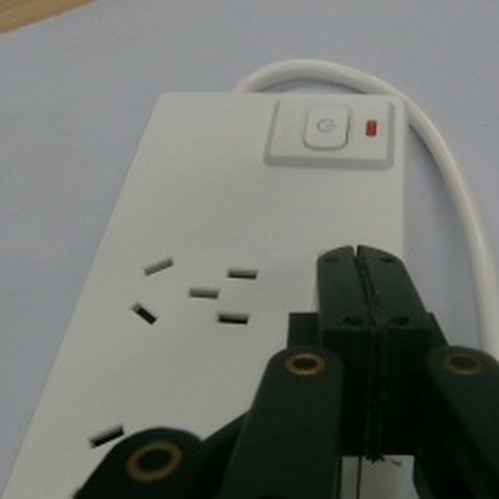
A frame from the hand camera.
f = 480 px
If this photo were rotated a quarter turn clockwise, would the power button at [327, 130] end up above or below the white power strip?
(A) below
(B) above
A
In standard image coordinates, where y grows downward, which of the white power strip or the power button at [327, 130] has the larger y value?
(A) the white power strip
(B) the power button
A
Poking the white power strip so it drifts toward the power button at [327, 130]: right or left side, as the camera sees it?
(A) right
(B) left
B
